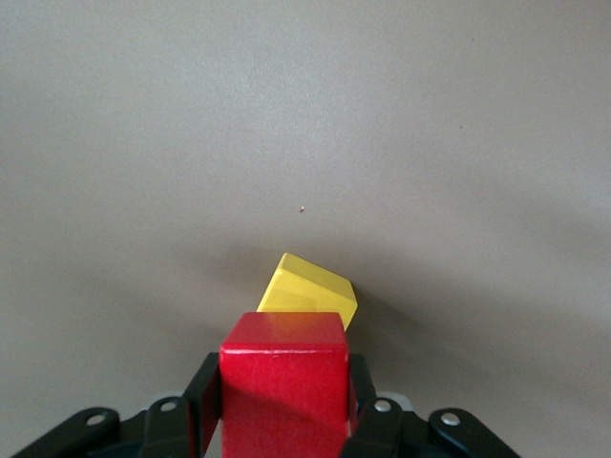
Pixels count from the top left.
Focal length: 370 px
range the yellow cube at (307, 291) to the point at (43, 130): 203 mm
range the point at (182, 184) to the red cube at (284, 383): 158 mm
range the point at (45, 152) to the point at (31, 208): 40 mm
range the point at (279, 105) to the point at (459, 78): 115 mm
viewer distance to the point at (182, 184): 244 mm
